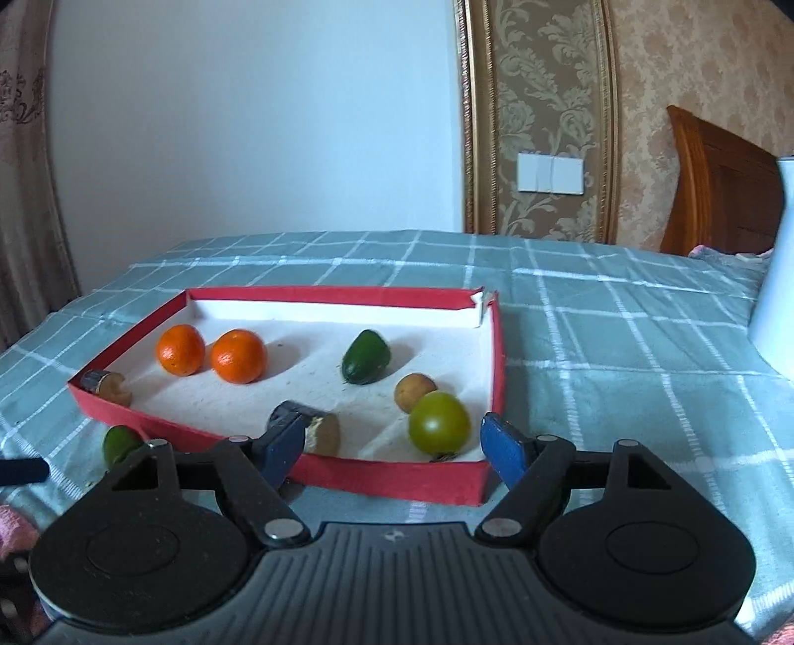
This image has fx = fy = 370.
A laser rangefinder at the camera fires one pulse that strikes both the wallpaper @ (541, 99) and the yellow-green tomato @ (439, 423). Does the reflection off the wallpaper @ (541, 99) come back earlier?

no

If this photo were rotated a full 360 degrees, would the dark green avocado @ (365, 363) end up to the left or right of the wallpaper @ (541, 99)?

left

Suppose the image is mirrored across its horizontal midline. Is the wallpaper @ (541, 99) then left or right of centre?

right

